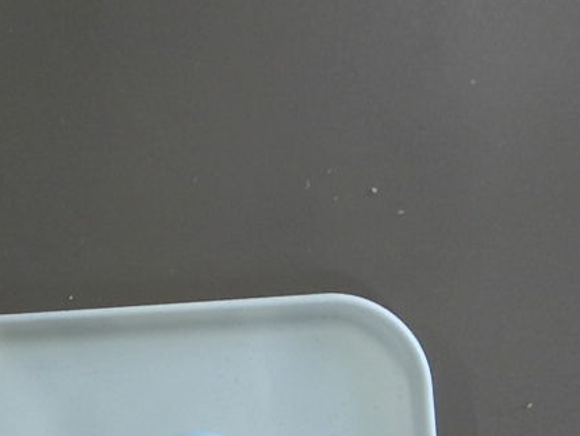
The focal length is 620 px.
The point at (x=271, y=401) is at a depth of 9.4 inches.
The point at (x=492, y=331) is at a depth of 9.4 inches.
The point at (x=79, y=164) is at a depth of 9.9 inches.
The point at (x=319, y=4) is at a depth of 9.8 inches.
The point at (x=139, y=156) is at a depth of 9.8 inches.
